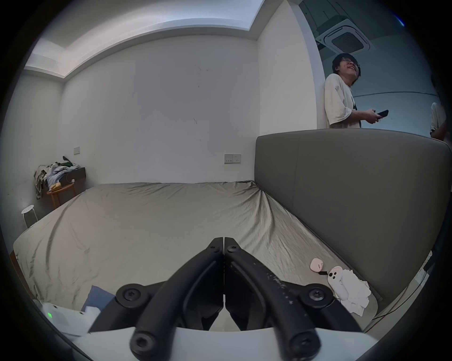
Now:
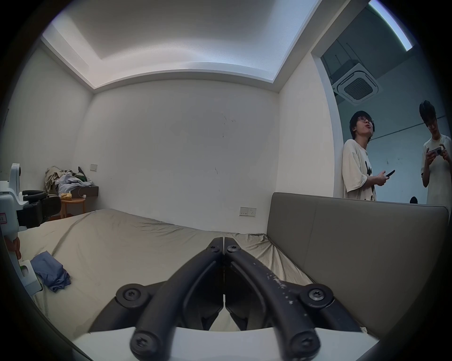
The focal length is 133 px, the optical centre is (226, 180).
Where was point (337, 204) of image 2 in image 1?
[321, 136]
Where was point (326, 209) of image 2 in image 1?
[309, 141]
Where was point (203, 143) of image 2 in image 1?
[179, 96]
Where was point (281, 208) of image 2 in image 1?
[266, 150]
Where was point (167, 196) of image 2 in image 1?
[149, 156]
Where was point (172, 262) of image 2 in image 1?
[157, 215]
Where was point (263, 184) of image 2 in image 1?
[246, 129]
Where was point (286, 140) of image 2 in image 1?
[265, 83]
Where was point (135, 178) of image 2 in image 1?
[117, 146]
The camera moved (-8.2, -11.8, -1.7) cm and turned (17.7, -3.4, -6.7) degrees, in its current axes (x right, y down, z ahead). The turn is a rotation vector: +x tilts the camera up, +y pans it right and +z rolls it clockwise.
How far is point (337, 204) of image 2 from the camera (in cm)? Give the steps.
Match in image 1: (321, 136)
Lens distortion: too large to triangulate
Depth by eye ≈ 50.1 cm
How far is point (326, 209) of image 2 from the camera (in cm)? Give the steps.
Match in image 1: (309, 141)
Lens distortion: too large to triangulate
Depth by eye ≈ 57.3 cm
